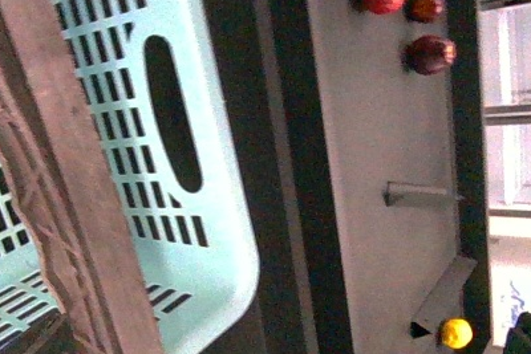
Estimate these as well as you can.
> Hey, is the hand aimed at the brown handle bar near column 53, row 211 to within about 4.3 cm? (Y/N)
N.
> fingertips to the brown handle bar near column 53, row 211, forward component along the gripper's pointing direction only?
1.8 in.
